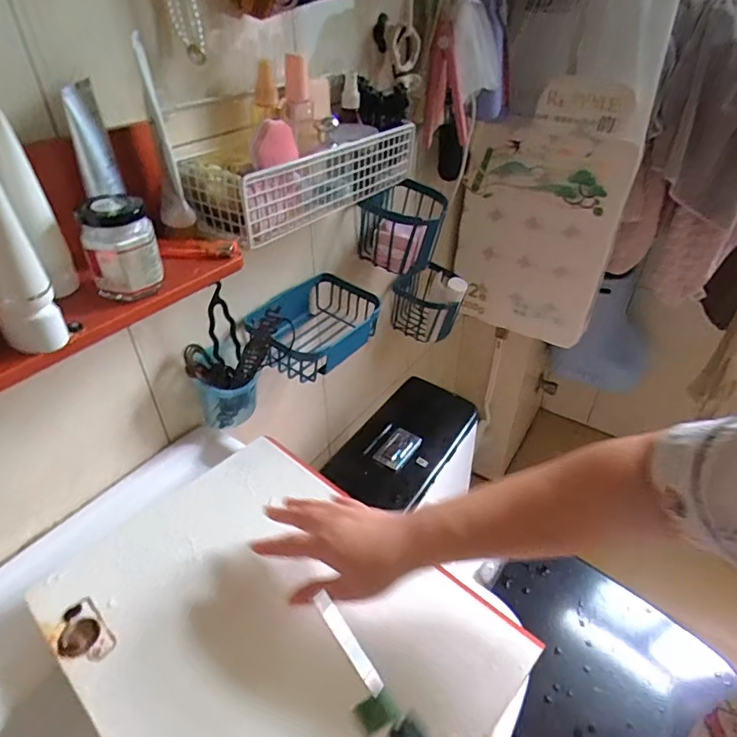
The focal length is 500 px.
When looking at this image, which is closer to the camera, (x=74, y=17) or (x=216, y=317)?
(x=74, y=17)

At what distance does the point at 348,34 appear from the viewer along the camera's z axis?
2.291 feet

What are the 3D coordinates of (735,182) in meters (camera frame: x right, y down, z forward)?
(0.627, -0.317, 0.852)

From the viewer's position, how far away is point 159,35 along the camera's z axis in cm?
45.5

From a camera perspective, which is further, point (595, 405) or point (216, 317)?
point (595, 405)

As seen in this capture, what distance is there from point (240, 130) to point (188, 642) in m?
0.505

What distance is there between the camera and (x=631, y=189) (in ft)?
2.926

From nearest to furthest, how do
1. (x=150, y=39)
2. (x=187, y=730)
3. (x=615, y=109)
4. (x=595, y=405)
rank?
(x=187, y=730) < (x=150, y=39) < (x=615, y=109) < (x=595, y=405)

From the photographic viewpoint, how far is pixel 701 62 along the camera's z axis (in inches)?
29.04

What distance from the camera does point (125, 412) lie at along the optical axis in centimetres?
56.3

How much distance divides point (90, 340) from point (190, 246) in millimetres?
137

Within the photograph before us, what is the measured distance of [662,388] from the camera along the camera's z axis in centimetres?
157.4

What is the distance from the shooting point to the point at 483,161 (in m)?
0.931

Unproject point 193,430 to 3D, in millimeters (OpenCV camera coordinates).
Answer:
(-230, 81, 656)

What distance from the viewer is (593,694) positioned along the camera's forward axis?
76.4cm

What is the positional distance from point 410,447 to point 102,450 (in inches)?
17.37

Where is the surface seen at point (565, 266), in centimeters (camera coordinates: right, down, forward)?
(39.6, -20.5, 100.2)

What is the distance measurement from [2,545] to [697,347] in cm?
163.6

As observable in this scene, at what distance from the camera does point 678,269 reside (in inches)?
39.83

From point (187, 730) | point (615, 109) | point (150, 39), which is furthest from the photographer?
point (615, 109)

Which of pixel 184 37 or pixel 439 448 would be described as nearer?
pixel 184 37

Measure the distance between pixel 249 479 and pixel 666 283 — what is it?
0.939 meters

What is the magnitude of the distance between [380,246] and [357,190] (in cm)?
20.1
